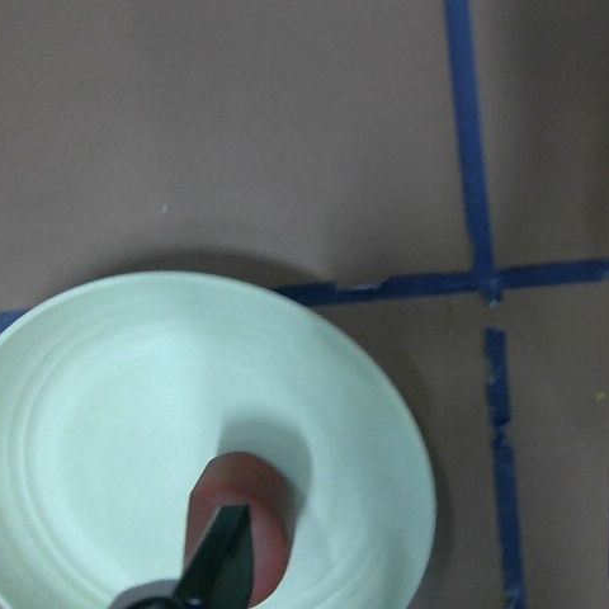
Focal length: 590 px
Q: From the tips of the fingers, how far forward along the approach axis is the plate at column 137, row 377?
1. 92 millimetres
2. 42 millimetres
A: 1.
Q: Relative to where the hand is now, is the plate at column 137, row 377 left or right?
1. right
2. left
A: 2.
